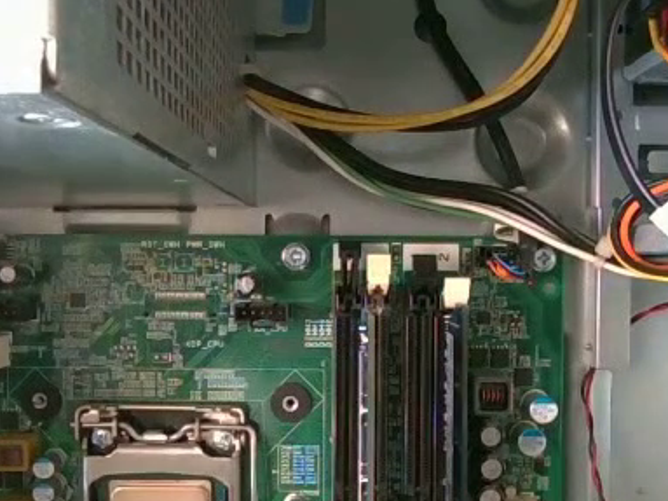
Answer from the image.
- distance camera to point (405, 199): 20.1 cm
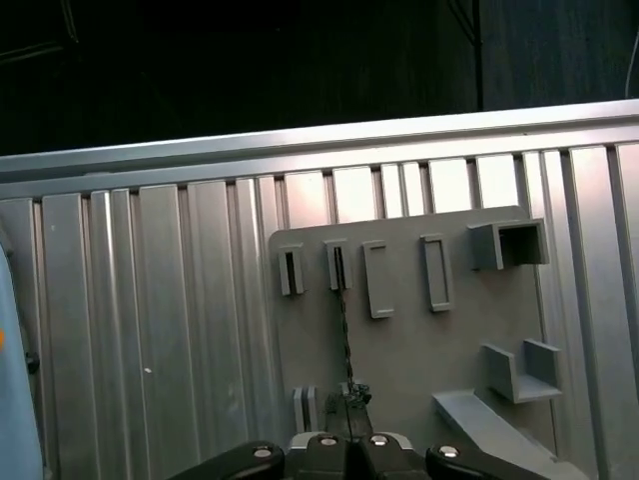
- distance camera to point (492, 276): 31.7 cm
